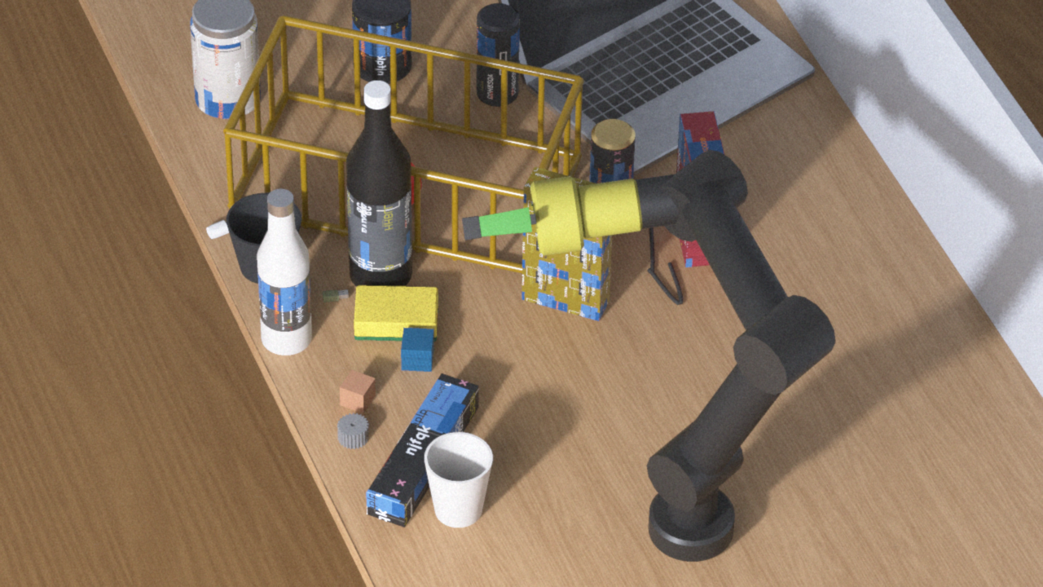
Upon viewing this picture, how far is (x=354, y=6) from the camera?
499.8cm

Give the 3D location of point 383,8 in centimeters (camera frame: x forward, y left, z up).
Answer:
(499.3, 17.2, 35.5)

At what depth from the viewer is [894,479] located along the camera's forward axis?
4.608 metres

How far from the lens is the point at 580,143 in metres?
4.947

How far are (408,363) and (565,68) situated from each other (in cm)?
54.3

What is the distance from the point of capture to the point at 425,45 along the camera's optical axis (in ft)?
16.094

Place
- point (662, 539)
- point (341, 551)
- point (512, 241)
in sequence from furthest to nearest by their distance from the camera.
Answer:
point (341, 551), point (512, 241), point (662, 539)

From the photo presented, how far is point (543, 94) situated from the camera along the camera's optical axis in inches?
193.02

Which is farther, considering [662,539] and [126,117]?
[126,117]

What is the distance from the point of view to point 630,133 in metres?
4.808

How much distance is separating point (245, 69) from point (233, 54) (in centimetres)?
3.6

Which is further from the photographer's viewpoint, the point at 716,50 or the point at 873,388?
the point at 716,50

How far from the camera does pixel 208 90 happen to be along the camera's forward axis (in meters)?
4.976

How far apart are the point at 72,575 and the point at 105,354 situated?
423 mm

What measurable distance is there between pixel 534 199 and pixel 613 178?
1.111 feet

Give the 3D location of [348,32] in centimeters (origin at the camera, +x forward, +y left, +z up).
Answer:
(492.2, 21.2, 32.0)

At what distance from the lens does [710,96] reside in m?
5.032
